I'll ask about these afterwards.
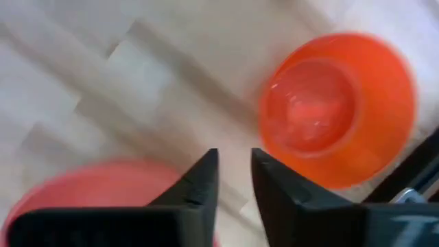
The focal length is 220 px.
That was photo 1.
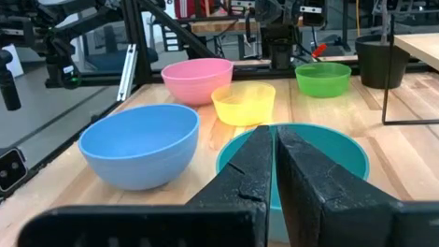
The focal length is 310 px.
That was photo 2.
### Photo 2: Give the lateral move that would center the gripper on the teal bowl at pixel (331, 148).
Right by 8.2cm.

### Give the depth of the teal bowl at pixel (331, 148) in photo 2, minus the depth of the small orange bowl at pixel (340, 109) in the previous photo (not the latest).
14.0cm.

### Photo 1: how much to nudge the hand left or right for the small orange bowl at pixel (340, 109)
Right by 10.1cm.

